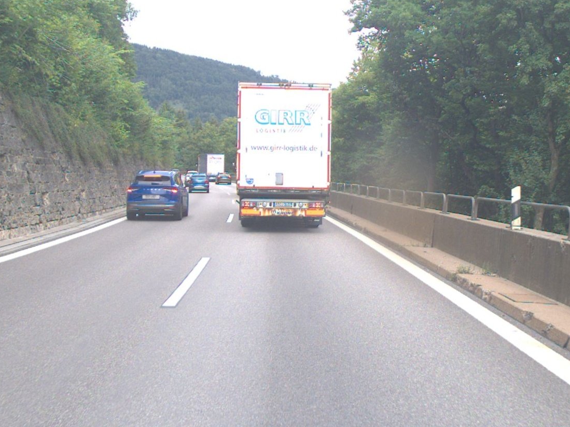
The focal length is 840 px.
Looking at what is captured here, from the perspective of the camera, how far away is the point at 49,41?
960 inches

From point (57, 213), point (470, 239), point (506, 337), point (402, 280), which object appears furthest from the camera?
point (57, 213)

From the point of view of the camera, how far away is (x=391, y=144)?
51419mm

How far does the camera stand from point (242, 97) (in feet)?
72.2

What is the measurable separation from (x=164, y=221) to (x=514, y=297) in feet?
63.7

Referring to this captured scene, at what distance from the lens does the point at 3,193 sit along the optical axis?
1909 cm

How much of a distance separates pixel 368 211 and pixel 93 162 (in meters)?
10.1

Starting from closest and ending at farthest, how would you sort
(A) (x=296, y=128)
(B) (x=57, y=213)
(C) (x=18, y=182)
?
(C) (x=18, y=182), (A) (x=296, y=128), (B) (x=57, y=213)

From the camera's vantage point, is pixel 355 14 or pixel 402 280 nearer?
pixel 402 280

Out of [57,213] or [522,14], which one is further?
[522,14]

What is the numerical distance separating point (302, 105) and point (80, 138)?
382 inches

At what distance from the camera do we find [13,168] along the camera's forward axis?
66.1 feet

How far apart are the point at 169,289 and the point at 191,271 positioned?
7.64 feet

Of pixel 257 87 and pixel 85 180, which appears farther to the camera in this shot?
pixel 85 180

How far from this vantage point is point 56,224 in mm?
23008

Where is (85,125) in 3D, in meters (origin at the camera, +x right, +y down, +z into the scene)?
(-7.06, -2.99, 29.69)

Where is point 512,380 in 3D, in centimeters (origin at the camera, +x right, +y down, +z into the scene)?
(177, 124, 653)

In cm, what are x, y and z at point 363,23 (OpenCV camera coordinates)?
(379, -869, 3974)

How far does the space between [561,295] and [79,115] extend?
22.5 m

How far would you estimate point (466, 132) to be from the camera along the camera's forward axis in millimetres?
43620

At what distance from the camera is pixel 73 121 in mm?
27597

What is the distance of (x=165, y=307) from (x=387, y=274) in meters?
4.86

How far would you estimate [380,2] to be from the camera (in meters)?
38.0
